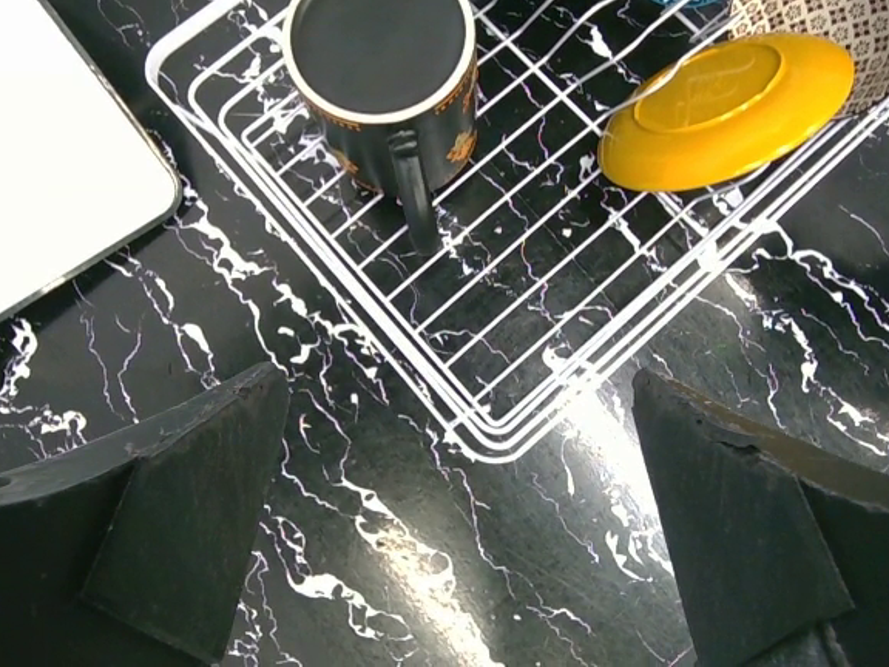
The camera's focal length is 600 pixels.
If the gripper's fingertips can go 50 cm, is the plate located at [747, 99] too far away to reach in a straight line? True or false?
false
Pretend the robot grabs the plate located at [747, 99] and brings it to the black mug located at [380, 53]. Does the gripper carry it left or right in the frame?
left
